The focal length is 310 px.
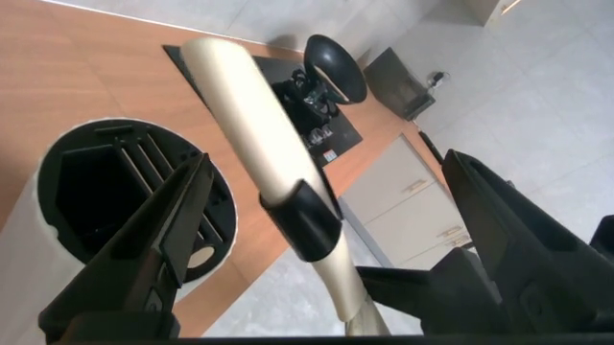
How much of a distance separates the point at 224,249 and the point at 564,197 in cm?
230.4

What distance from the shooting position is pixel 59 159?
0.187 m

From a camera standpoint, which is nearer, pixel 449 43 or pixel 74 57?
pixel 74 57

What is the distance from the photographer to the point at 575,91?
1722mm

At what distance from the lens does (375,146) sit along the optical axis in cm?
128.0

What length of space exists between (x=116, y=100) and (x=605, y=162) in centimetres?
236.8

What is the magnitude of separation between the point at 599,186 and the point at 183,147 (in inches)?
93.19

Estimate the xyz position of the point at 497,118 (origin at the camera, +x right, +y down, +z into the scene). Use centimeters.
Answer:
(117.1, -34.7, 188.8)

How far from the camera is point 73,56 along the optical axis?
494mm

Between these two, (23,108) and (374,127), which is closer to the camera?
(23,108)

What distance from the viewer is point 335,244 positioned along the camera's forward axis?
10.7 cm

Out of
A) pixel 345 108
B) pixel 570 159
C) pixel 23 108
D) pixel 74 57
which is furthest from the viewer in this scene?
pixel 570 159

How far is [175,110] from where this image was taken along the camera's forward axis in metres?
0.593

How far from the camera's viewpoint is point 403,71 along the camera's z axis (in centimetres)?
169.6

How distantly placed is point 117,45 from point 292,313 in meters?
1.404

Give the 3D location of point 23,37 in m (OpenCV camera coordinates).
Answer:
(-0.406, -0.198, 0.448)

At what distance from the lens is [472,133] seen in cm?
195.7

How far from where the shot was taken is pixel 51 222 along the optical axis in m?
0.166

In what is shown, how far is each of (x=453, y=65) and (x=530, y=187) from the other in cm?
89.1

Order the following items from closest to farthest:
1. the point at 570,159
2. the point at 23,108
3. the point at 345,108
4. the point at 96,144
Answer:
the point at 96,144 → the point at 23,108 → the point at 345,108 → the point at 570,159

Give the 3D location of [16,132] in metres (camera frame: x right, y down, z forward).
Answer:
(-0.341, -0.050, 0.367)

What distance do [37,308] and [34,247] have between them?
0.167 ft

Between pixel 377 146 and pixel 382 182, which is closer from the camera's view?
pixel 377 146
